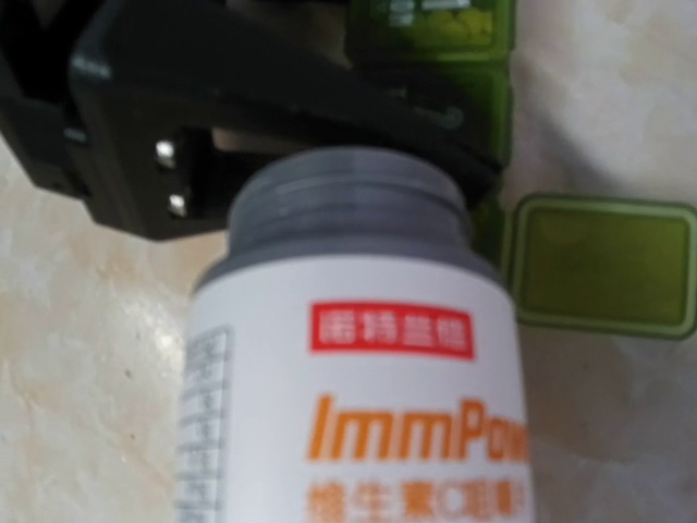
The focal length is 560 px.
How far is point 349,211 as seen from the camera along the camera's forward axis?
0.074 meters

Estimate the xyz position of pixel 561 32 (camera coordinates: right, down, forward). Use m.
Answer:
(0.060, -0.063, 0.141)

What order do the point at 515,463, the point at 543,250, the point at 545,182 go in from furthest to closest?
the point at 545,182, the point at 543,250, the point at 515,463

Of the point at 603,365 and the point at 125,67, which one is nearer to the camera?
the point at 125,67

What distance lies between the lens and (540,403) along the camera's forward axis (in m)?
0.130

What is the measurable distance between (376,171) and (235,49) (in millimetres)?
30

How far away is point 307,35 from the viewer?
16.3 cm

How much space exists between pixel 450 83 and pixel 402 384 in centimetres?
8.5

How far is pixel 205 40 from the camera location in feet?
0.264

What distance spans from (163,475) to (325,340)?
0.403 ft

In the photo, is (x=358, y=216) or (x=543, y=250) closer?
(x=358, y=216)

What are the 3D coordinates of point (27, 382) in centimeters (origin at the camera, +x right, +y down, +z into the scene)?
(-11.1, 4.2, 17.7)

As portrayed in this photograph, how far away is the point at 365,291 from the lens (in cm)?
6.3

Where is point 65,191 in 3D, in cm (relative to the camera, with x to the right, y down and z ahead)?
(-6.6, -1.7, 12.3)

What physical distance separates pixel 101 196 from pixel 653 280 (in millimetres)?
117

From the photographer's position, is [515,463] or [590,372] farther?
[590,372]

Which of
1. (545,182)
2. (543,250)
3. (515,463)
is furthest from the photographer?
(545,182)

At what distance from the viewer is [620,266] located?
10.9cm

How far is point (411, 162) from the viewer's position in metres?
0.081

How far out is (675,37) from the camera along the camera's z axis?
5.17 inches

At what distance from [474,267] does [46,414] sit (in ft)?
0.540

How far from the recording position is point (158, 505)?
0.511 feet

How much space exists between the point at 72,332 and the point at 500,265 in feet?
0.454
